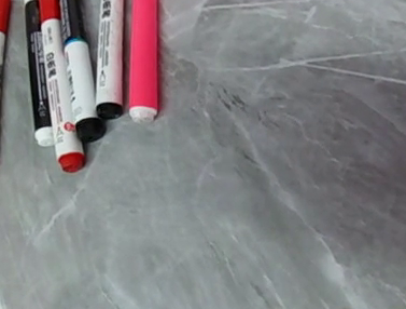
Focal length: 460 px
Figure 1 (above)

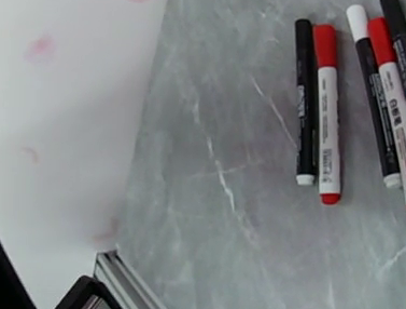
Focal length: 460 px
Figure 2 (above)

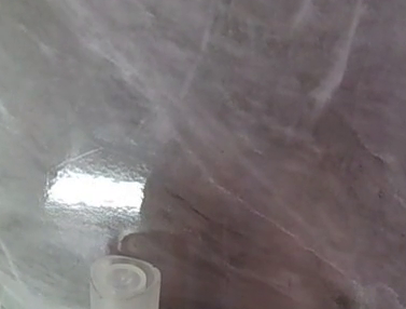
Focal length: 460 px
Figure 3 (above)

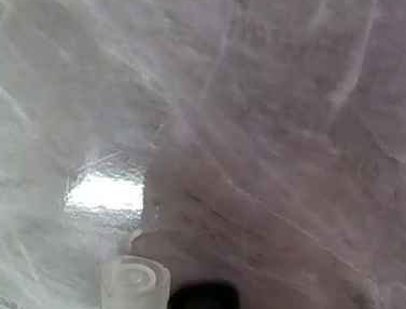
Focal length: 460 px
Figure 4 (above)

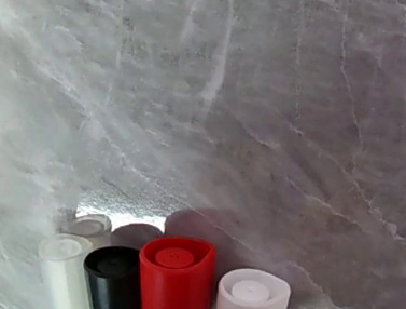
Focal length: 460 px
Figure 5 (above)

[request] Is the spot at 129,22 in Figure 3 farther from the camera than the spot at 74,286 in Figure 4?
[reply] Nope
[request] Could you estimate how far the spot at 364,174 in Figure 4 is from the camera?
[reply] Around 8.5 cm
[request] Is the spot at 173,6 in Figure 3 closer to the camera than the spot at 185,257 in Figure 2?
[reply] Yep
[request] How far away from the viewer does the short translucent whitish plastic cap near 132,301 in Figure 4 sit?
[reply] Around 9.9 cm
